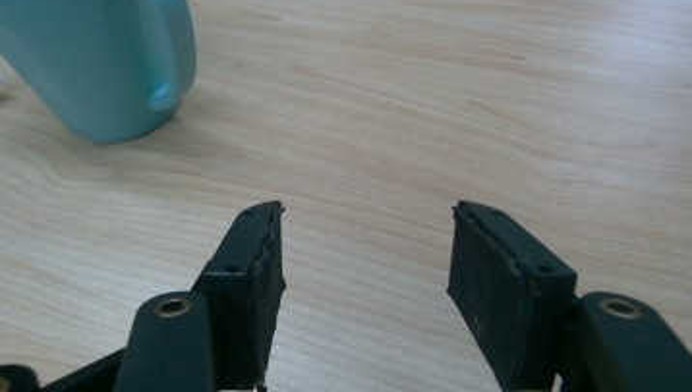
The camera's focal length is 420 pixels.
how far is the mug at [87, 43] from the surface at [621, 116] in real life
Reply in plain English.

Best guess: 28.1 centimeters.

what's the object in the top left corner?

It's a teal mug with a handle, partly cut off by the frame.

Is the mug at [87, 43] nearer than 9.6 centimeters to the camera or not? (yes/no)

no

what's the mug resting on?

a light wood-grain surface

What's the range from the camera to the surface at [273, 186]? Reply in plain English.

21.4 centimeters.

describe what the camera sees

A light wood-grain surface with part of a teal mug at the upper left and two black gripper fingers reaching in from the bottom.

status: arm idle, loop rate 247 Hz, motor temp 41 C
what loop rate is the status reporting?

247 Hz

